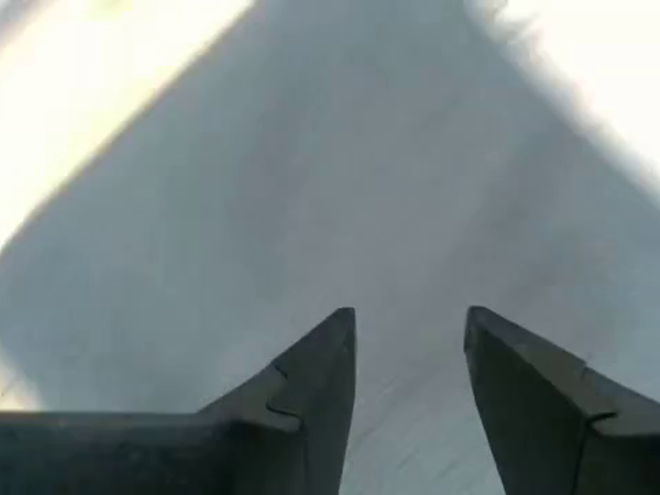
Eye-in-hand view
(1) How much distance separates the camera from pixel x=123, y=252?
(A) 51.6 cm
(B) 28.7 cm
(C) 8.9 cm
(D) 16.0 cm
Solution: (D) 16.0 cm
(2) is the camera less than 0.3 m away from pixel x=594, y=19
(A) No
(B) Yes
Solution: (B) Yes
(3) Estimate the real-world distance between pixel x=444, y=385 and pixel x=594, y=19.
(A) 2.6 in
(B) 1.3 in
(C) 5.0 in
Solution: (C) 5.0 in
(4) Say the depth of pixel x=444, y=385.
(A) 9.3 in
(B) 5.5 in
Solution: (B) 5.5 in
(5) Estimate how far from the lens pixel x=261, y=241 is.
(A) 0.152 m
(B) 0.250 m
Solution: (A) 0.152 m
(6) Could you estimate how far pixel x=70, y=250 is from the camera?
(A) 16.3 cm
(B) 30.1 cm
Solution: (A) 16.3 cm
